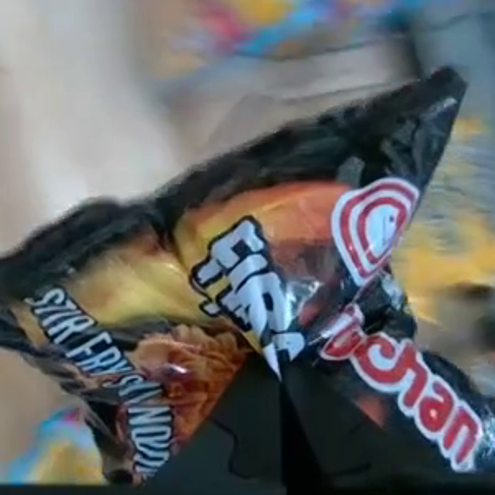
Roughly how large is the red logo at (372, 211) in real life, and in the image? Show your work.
Physical size: about 1.9 cm
Edge pixels: (345, 262), (391, 178)
Size in pixels = sqrt((391 - 345)^2 + (262 - 178)^2) = 96 px
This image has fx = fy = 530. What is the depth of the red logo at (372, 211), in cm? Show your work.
Depth = focal length * physical size / size in pixels = 530 * 1.9 / 96 = 10.5 cm
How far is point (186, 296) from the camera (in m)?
0.107
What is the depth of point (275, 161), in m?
0.108
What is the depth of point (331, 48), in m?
0.425
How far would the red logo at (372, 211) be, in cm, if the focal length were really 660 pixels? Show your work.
Depth = focal length * physical size / size in pixels = 660 * 1.9 / 96 = 13.1 cm
